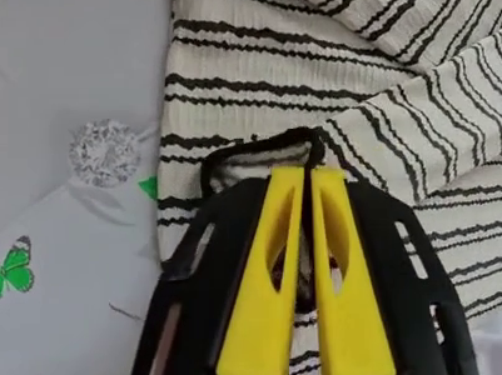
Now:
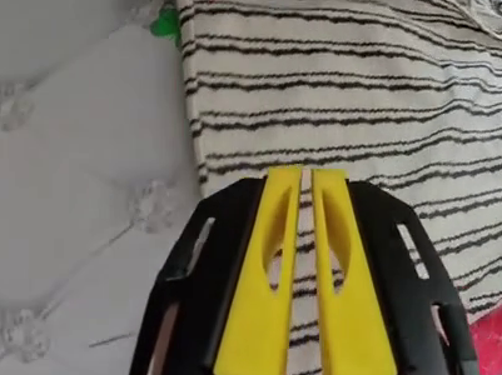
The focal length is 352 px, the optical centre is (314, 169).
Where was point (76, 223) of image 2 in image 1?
out of view
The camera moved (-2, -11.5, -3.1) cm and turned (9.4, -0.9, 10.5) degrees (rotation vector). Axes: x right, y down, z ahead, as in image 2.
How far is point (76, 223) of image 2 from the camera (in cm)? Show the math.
Same point in image 1: out of view, so can't triangulate
Depth ≈ 17.8 cm
